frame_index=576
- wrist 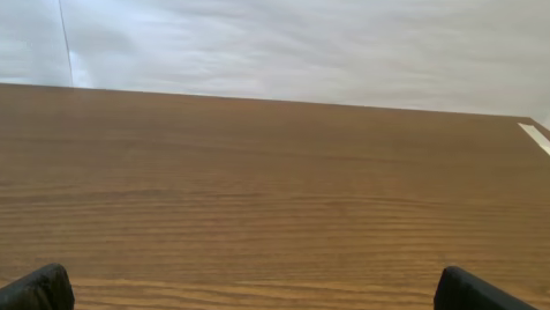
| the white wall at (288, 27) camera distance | 58.1 centimeters |
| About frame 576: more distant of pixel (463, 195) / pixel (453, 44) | Pixel (453, 44) |
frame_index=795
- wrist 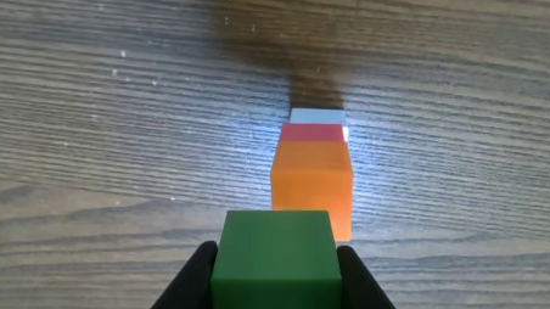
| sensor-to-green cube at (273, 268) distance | 8.0 centimeters |
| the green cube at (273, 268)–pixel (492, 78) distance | 15.6 centimeters |
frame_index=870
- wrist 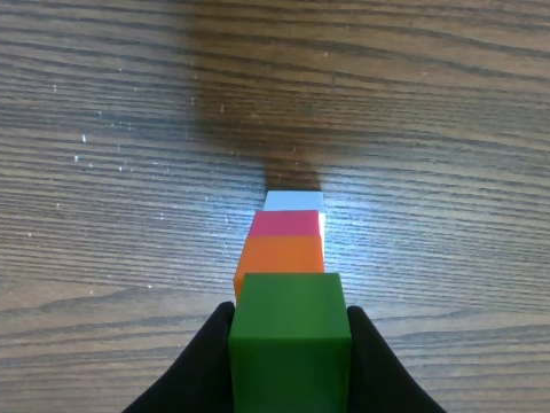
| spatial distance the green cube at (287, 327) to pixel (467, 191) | 12.9 centimeters |
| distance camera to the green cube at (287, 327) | 8.2 centimeters |
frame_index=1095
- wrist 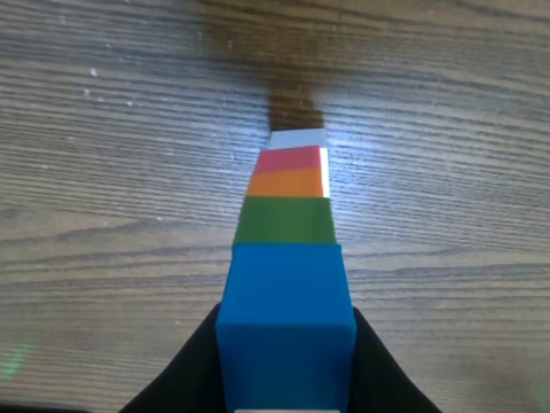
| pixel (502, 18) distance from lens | 15.2 centimeters |
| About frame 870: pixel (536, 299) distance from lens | 18.9 centimeters |
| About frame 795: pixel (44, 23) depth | 19.2 centimeters |
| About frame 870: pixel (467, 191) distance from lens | 17.1 centimeters |
